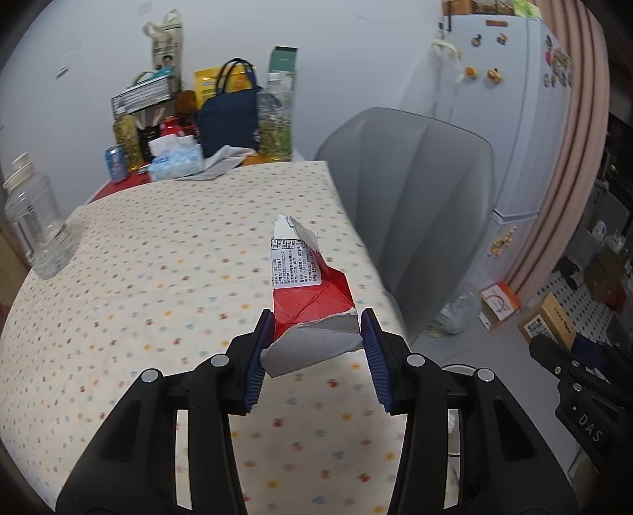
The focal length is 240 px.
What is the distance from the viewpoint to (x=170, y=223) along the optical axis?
0.359 meters

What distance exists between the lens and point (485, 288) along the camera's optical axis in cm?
109.5

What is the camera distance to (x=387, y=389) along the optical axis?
68 millimetres

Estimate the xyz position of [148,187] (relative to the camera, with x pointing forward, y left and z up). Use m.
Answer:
(0.459, 0.394, 0.156)

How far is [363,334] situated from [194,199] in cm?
43.3

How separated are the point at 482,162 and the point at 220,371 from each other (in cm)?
53.7

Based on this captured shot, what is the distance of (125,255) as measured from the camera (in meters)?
0.293

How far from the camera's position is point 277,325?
0.405ft

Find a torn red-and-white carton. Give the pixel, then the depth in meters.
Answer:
[309,293], 0.134 meters

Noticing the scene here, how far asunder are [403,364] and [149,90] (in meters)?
0.980

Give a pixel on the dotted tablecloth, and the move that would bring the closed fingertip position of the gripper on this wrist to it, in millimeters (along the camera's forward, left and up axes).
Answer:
[158,277], offset (133, 200, 4)

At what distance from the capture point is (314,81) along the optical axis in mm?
806

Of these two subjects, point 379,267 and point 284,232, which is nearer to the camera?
point 284,232

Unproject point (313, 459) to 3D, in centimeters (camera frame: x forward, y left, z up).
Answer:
(13.2, 0.2, -15.1)

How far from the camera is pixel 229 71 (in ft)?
1.844

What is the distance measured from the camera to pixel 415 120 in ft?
1.723

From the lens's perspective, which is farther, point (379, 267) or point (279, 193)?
point (379, 267)

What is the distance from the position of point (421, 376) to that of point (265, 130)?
600 millimetres

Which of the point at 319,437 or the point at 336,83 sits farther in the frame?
the point at 336,83
